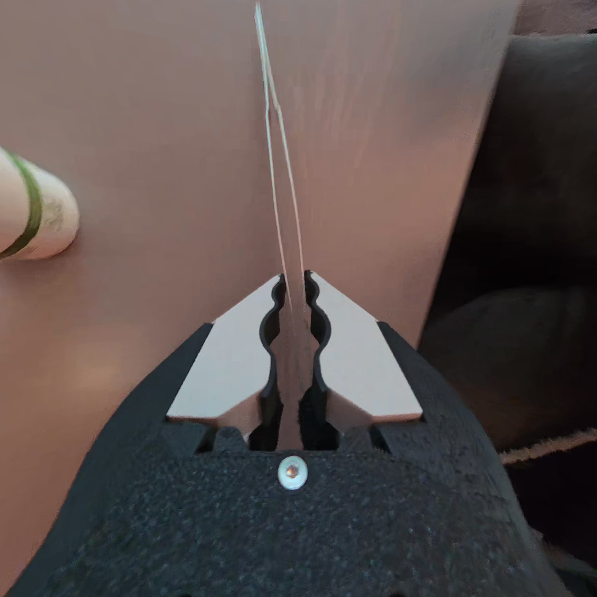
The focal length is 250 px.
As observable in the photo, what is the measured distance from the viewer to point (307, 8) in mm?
177

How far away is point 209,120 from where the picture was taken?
0.594ft

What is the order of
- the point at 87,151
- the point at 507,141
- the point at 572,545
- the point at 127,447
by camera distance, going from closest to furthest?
the point at 127,447 < the point at 87,151 < the point at 507,141 < the point at 572,545

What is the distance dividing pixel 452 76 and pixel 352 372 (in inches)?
9.46

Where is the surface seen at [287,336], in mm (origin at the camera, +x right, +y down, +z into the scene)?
(-9, 30, 200)

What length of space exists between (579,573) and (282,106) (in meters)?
0.54

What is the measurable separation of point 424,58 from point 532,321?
0.24 m

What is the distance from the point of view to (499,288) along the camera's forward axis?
0.803ft

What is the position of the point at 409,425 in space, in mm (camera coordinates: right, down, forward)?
(28, 32, 62)

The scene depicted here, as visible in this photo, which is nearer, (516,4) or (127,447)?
(127,447)

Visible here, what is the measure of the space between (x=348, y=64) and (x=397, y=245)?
5.35 inches

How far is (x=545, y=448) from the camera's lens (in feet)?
0.76

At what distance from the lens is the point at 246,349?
8.3 centimetres

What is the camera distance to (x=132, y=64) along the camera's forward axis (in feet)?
0.57

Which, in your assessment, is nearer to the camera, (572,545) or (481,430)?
(481,430)

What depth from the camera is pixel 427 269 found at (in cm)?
20.0

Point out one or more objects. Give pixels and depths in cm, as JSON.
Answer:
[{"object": "white paper cup", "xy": [30, 210], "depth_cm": 14.5}]

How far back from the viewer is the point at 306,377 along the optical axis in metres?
0.20
